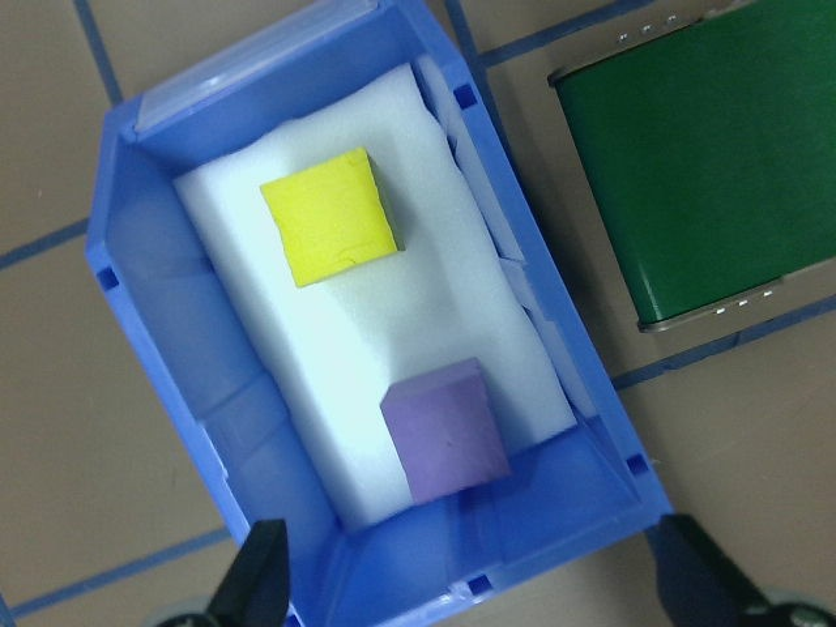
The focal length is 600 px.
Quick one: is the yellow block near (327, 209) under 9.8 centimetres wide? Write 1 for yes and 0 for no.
1
